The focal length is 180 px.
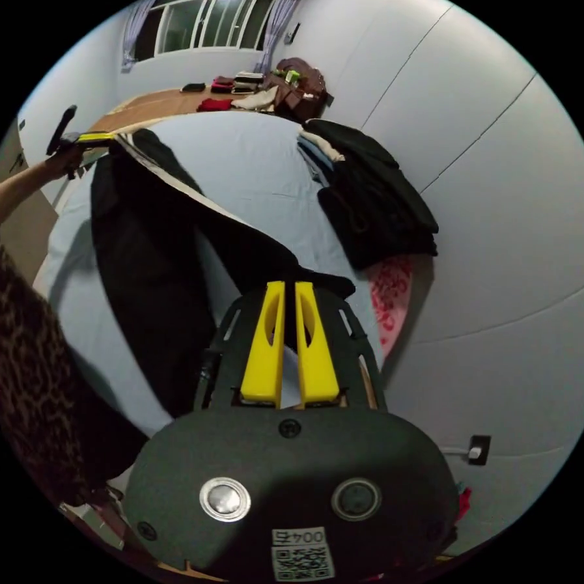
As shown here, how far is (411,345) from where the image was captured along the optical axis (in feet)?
2.410

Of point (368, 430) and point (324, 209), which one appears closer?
point (368, 430)

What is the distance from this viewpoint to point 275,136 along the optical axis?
652mm

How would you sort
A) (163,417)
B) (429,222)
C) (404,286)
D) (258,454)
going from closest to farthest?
1. (258,454)
2. (163,417)
3. (429,222)
4. (404,286)

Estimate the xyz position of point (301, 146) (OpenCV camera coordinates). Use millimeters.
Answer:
(36, -610, 624)

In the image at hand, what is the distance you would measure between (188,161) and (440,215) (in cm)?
93.9

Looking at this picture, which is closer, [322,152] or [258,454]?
[258,454]

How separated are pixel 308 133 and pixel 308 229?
17.56 inches

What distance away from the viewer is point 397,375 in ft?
2.665

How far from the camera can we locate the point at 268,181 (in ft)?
1.727

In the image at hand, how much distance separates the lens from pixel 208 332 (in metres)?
0.335

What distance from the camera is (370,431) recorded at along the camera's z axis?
0.043m

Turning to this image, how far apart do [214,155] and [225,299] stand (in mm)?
520

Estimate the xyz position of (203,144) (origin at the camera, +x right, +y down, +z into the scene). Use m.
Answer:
(-0.332, -0.544, 0.503)

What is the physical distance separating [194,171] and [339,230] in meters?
0.486

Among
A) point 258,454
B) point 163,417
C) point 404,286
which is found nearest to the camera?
point 258,454

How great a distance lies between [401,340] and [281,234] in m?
0.755

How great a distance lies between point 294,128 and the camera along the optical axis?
729 millimetres

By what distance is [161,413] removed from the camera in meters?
0.252

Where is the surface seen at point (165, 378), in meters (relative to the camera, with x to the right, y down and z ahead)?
(-0.235, 0.159, 0.268)

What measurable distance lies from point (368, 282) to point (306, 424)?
51.4 cm

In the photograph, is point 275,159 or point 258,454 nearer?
point 258,454

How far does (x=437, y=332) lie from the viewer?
606mm
